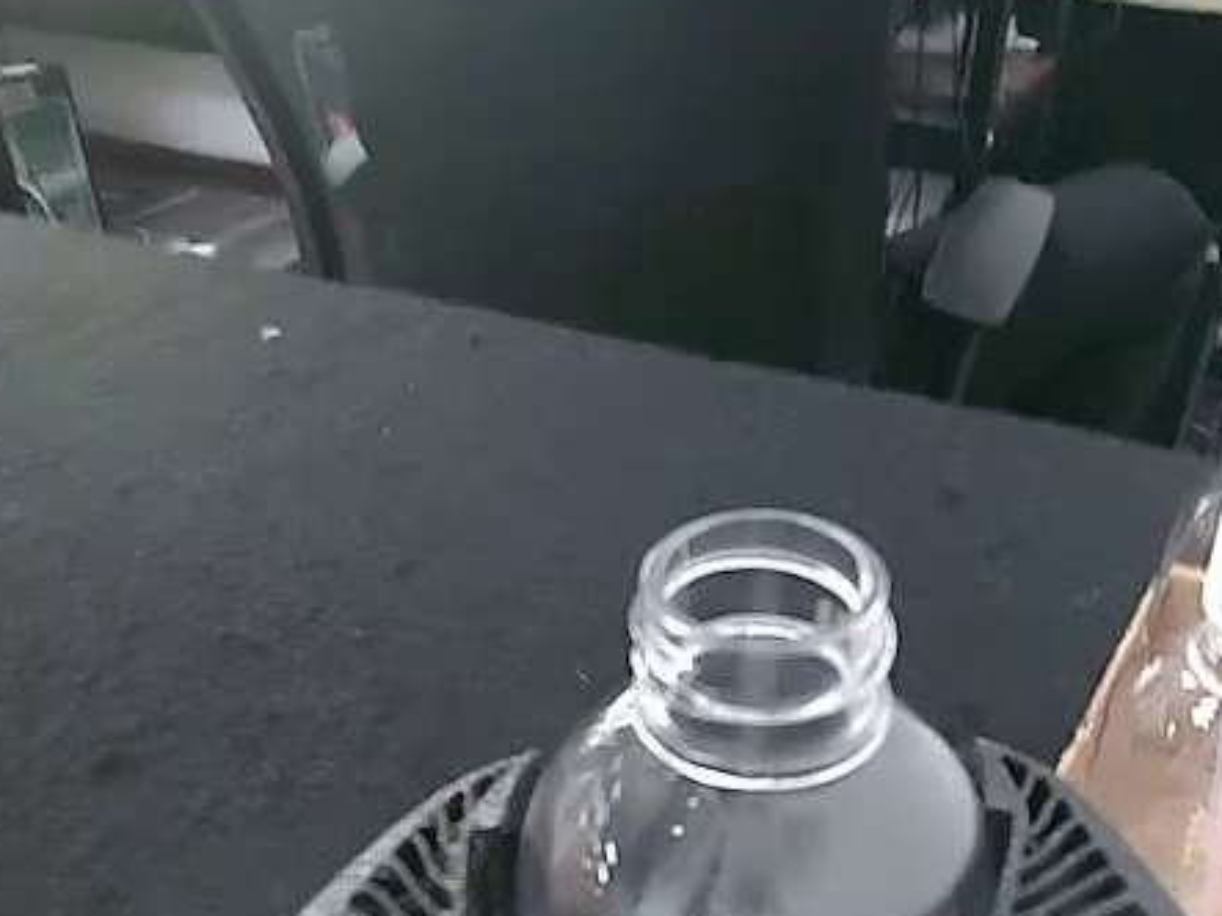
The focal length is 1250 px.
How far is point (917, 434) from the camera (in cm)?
40.0
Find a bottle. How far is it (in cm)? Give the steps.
Pixel: (757, 842)
Edge pixels: (522, 877), (988, 877)
Size in the image = 988 − 522 = 466 px
Physical size ≈ 4.2 cm
Depth = focal length × physical size ÷ size in the image = 1250 × 4.2 ÷ 466 = 11.3 cm
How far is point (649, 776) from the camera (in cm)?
10.8
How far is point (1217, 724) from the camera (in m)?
0.197
